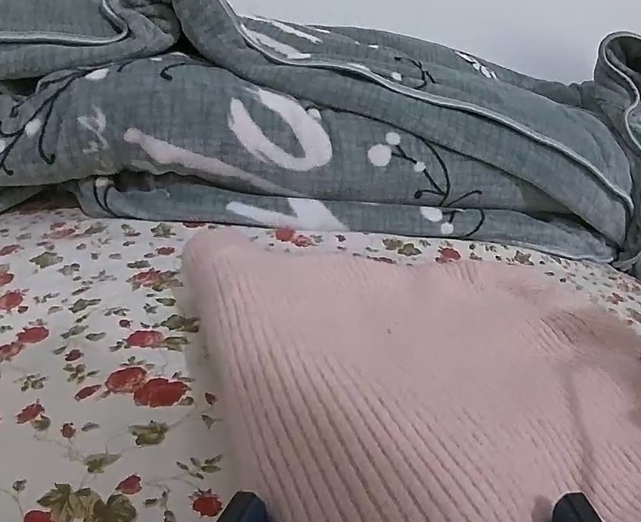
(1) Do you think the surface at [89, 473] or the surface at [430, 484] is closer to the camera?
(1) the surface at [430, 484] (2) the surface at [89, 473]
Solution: (1)
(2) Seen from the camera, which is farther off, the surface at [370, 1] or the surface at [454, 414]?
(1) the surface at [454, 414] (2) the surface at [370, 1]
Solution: (2)
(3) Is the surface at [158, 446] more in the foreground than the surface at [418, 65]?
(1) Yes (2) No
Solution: (1)
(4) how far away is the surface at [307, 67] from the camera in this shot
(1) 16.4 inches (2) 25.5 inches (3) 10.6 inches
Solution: (1)
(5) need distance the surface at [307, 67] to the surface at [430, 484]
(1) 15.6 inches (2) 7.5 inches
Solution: (1)
